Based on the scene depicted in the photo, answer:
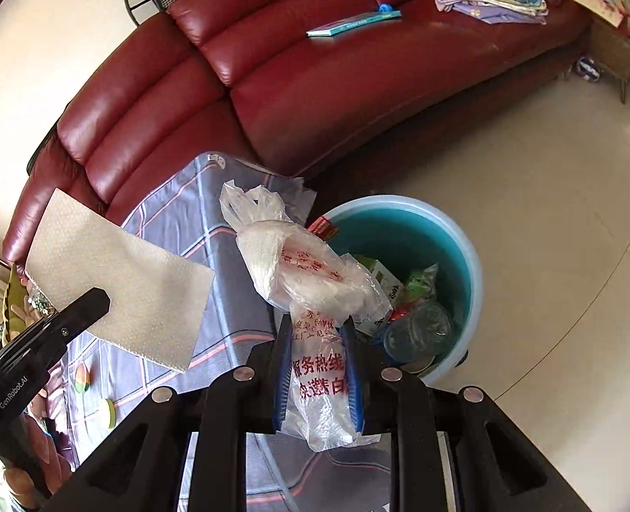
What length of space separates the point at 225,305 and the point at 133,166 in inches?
36.80

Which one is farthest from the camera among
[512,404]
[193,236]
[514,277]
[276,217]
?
[514,277]

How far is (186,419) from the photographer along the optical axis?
0.199ft

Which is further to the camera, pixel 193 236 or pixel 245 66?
pixel 245 66

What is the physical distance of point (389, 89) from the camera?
1.588 feet

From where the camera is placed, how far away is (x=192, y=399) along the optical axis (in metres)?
0.068

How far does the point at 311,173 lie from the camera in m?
0.552

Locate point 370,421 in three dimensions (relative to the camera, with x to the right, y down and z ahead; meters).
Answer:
(0.015, 0.045, 0.062)

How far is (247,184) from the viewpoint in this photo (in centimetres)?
51.3

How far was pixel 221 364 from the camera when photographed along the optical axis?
246 mm

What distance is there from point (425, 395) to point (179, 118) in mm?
1074

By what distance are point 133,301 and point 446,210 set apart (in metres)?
0.784

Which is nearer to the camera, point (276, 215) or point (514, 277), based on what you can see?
point (276, 215)

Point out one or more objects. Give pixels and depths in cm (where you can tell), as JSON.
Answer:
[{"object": "tabletop", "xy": [233, 290], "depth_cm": 28.7}, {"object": "towel", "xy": [119, 285], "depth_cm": 14.4}, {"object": "crumpled clear plastic bag", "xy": [308, 277]}, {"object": "teal bin", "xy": [466, 255], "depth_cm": 24.8}]

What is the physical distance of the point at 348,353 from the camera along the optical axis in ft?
0.301

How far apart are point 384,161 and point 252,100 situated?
1.317 ft

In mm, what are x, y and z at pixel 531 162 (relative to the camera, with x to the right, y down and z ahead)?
(727, -315, 647)

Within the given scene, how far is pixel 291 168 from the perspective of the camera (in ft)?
1.726
